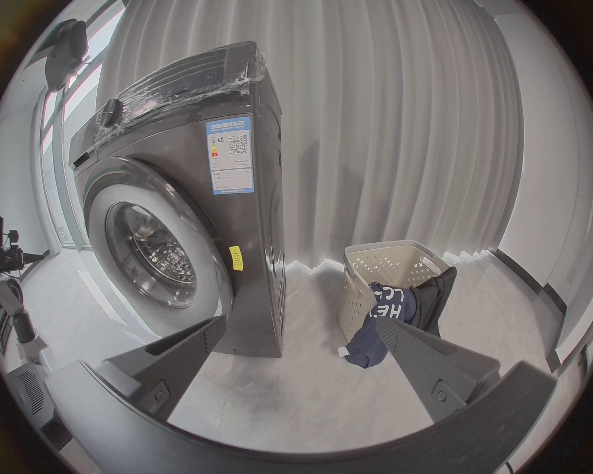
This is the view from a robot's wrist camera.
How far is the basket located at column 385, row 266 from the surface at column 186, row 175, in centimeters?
about 75.0 centimeters
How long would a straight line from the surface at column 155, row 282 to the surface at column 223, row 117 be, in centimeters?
about 50.2 centimeters
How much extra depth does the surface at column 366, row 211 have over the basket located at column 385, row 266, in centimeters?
about 16.7 centimeters
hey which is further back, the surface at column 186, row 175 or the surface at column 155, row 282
the surface at column 155, row 282
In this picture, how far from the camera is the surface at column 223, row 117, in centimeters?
about 17.9 centimeters
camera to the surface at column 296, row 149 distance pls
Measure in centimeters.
about 73.0 centimeters
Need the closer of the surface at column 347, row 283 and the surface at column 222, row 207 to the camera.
the surface at column 222, row 207
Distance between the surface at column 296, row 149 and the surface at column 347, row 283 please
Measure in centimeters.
about 64.8 centimeters
